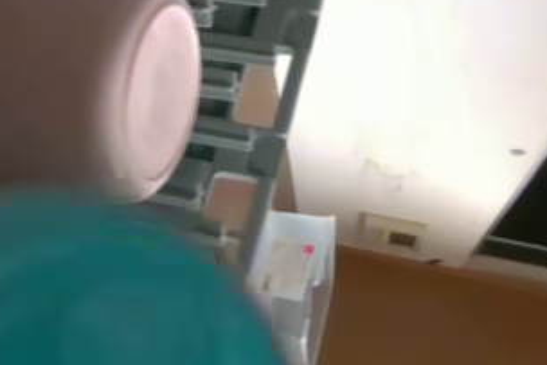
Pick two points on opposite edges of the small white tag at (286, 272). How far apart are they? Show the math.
Physical size ~ 7.7 cm
Edge pixels: (280, 298), (294, 242)
Apparent size = sqrt((294 - 280)**2 + (298 - 242)**2) = 58 px
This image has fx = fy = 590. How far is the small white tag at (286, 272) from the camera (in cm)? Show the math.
Distance = focal length * physical size / apparent size = 590 * 7.7 / 58 = 78.3 cm
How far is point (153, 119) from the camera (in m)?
0.14
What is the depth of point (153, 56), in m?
0.13
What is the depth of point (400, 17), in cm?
60.9
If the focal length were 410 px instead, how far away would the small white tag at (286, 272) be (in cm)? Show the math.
Distance = focal length * physical size / apparent size = 410 * 7.7 / 58 = 54.4 cm
